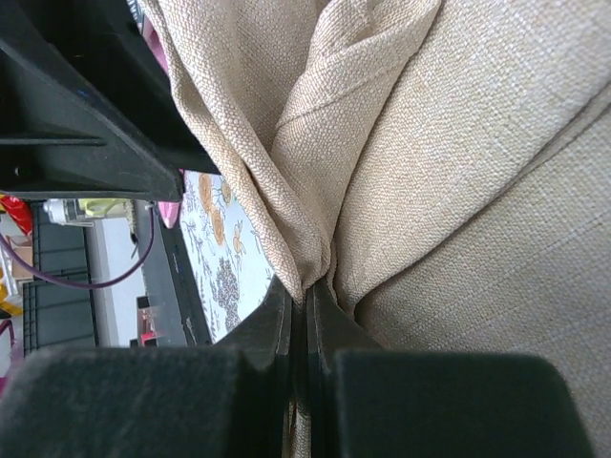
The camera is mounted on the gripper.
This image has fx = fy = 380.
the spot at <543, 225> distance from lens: 0.08m
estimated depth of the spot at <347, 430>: 0.03m
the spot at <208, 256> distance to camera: 0.33m
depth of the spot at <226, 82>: 0.10m
